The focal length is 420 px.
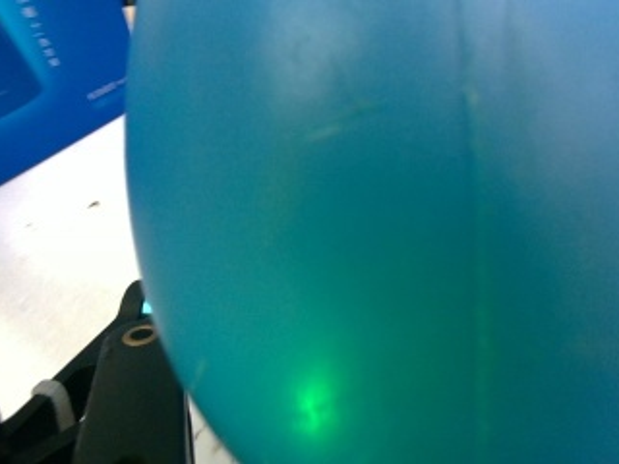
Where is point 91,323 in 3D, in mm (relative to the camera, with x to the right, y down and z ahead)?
(-117, 49, 225)

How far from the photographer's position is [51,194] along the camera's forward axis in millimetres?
303

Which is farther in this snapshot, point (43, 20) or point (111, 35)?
point (111, 35)

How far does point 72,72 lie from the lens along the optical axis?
32.4cm

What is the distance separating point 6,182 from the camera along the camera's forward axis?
31.6 centimetres

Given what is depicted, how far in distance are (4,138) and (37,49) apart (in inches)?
2.69

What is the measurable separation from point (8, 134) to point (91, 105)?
6.6cm

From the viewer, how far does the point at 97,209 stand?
0.943ft

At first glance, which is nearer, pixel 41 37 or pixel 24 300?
pixel 24 300

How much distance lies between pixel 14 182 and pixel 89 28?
0.131m

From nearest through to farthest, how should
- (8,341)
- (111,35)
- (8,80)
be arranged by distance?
(8,341)
(8,80)
(111,35)

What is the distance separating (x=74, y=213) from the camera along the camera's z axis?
28.7 cm

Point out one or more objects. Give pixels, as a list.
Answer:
- blue bottle [426, 223]

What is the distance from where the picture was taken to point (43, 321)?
8.95 inches

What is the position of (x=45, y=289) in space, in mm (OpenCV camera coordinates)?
(-152, 33, 242)

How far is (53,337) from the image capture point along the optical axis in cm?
22.0

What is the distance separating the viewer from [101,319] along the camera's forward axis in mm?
226
